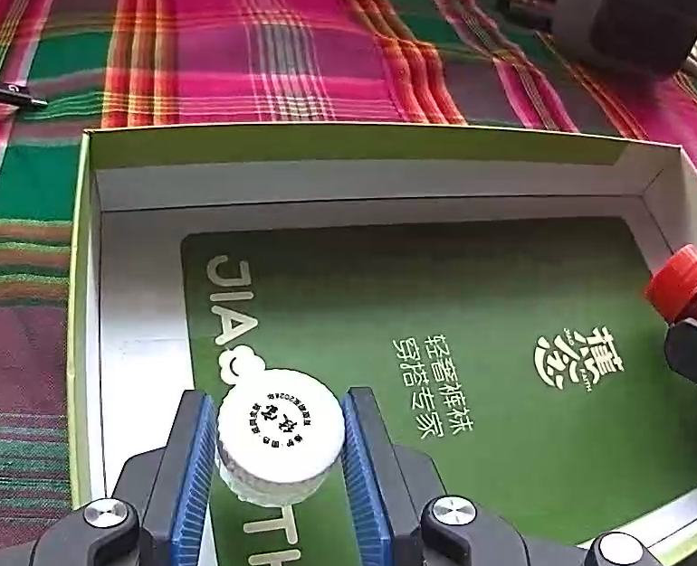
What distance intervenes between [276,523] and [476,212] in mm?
131

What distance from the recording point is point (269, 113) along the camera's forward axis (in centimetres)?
21.5

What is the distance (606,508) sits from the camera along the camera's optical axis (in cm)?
15.2

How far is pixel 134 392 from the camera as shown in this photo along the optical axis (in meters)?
0.137

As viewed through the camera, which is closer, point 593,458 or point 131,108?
point 593,458

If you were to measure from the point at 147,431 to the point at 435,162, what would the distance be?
0.409 feet

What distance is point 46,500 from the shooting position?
11.5cm

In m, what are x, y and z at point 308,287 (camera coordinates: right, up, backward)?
(-0.012, -0.001, -0.169)

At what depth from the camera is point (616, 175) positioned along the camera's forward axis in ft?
0.714

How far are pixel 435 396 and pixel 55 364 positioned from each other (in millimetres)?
107

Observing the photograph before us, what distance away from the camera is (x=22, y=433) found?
12.2 cm

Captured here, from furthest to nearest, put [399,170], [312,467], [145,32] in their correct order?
[145,32] → [399,170] → [312,467]

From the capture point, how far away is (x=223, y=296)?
16.0cm

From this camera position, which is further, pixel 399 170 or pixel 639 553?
pixel 399 170

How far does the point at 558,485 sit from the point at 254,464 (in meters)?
0.098

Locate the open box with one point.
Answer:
[92, 336]

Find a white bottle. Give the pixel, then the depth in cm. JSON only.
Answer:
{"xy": [280, 449], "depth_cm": 10.8}

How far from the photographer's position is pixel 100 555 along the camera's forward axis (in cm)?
6.9

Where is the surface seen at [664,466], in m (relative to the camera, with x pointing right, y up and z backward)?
(0.112, -0.064, -0.165)
